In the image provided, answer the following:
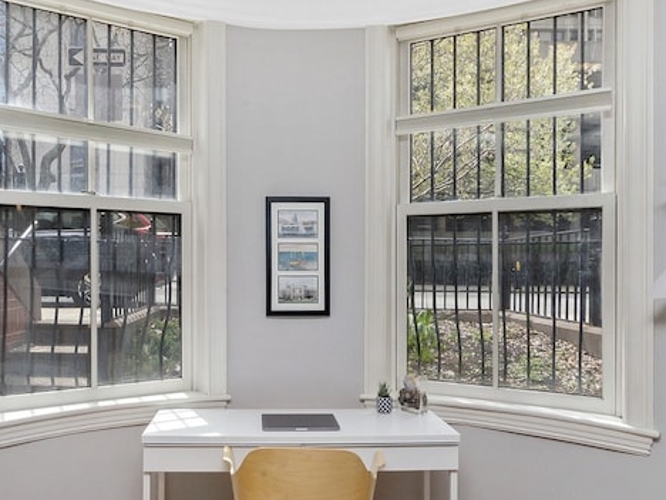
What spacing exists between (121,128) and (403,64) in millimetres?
1360

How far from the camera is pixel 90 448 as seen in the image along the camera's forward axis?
8.06ft

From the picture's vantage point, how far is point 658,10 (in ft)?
7.66

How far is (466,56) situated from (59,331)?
222 cm

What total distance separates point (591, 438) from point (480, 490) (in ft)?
1.79

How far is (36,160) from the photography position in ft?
7.94

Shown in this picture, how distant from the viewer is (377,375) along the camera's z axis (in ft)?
9.18

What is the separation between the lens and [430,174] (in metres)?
2.85

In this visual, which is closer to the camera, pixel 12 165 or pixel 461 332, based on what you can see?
pixel 12 165

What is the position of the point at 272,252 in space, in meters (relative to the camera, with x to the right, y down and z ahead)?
(-0.29, 0.01, 2.78)

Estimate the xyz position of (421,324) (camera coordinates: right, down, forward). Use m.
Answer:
(0.42, 0.35, 2.86)

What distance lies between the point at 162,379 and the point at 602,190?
2100 mm

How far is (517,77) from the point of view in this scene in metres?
2.71

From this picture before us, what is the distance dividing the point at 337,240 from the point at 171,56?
118 centimetres

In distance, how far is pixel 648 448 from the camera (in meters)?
2.31

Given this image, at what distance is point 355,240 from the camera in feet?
9.25

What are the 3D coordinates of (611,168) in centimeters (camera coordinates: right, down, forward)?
(112, -33, 251)

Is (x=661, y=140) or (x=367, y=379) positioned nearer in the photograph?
(x=661, y=140)

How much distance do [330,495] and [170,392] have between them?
110cm

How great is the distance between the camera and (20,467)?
7.41 ft
